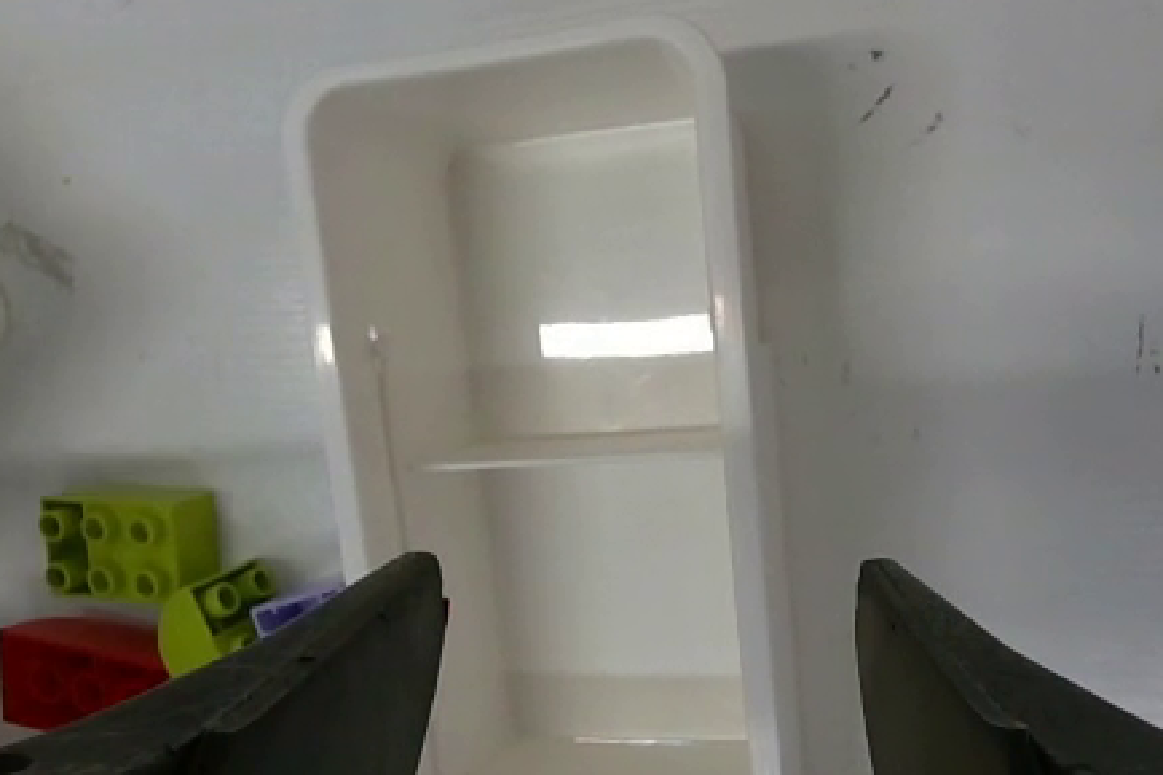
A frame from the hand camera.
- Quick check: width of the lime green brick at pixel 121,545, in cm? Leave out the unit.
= 3.4
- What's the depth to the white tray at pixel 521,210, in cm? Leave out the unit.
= 27.7
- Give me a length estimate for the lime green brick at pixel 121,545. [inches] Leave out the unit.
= 2.1
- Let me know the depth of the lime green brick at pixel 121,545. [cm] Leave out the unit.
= 30.9
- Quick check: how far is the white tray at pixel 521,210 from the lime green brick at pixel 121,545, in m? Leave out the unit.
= 0.157
